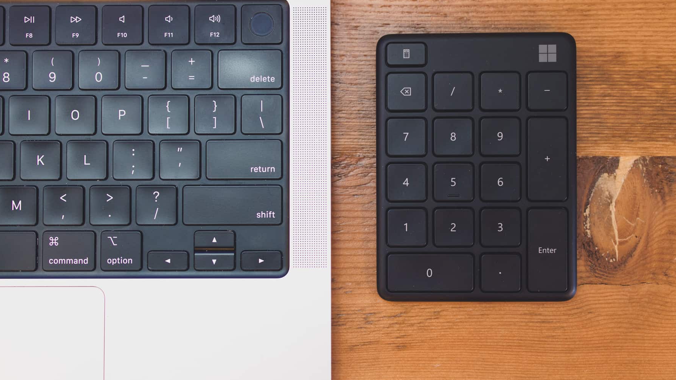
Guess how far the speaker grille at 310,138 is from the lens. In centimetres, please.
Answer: 21.6 centimetres
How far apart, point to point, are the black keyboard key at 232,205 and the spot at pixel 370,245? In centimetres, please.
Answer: 6.1 centimetres
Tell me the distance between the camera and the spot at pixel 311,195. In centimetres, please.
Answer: 21.6 centimetres
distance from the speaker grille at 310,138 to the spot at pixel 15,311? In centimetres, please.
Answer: 14.1 centimetres
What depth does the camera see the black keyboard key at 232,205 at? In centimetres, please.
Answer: 21.4 centimetres
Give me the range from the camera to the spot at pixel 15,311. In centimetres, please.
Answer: 21.4 centimetres
